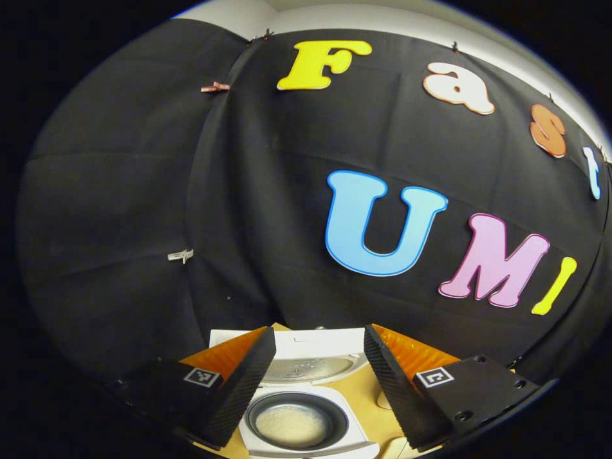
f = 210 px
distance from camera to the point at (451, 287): 469 millimeters.
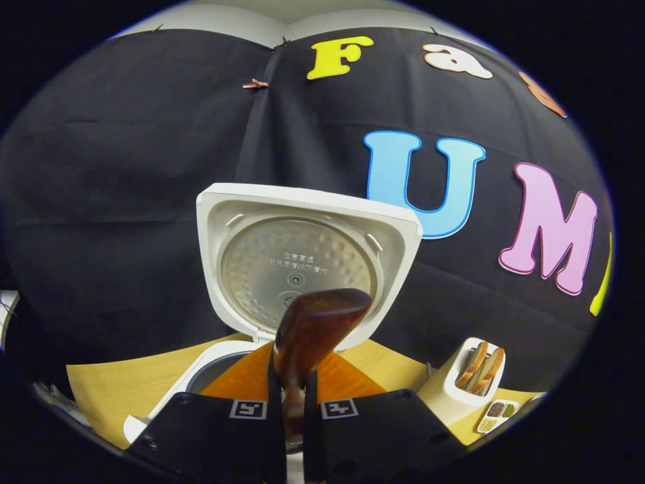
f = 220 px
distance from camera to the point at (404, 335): 546 millimeters.
